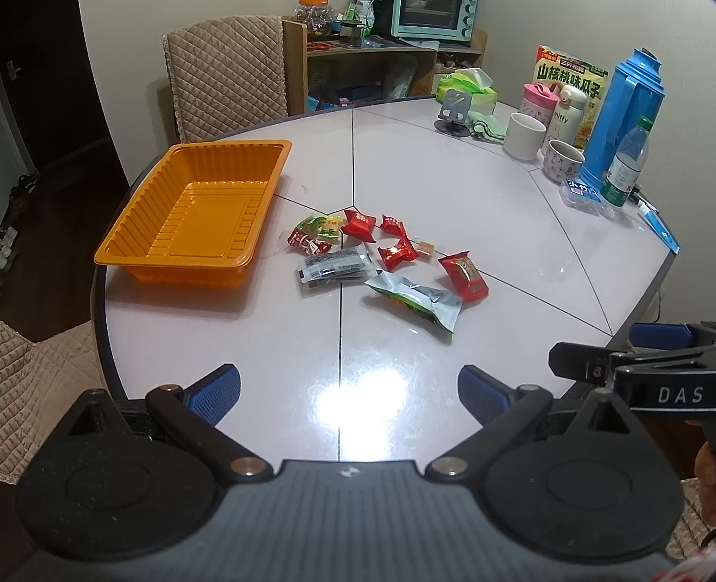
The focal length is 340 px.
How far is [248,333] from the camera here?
1.196 ft

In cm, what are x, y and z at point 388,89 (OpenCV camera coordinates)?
(14.6, -93.6, 140.1)

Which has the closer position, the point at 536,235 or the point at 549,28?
the point at 536,235

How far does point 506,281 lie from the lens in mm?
436

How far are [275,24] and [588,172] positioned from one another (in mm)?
1113

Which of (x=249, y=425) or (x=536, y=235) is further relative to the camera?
(x=536, y=235)

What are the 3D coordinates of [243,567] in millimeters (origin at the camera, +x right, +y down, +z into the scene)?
(-16, 40, 35)

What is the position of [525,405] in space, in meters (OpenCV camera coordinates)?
(0.046, 0.031, 0.082)

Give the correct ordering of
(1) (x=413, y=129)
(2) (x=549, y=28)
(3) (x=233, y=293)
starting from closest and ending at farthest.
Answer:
(3) (x=233, y=293)
(1) (x=413, y=129)
(2) (x=549, y=28)

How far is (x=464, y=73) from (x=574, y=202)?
1.475 feet

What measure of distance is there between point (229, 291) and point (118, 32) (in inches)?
50.08

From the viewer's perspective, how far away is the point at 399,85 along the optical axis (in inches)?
53.01

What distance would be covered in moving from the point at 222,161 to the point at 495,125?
0.611 metres

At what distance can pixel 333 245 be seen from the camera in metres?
0.455

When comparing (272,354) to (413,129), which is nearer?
(272,354)

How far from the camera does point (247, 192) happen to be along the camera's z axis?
51.2 centimetres

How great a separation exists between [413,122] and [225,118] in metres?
0.772

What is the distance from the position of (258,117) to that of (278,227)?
3.090 ft

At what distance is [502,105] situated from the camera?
0.886 metres

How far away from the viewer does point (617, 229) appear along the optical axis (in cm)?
54.4

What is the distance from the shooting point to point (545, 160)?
0.610 metres

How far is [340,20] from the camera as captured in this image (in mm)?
1115

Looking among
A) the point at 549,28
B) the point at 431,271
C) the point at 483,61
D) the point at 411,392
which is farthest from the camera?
the point at 483,61
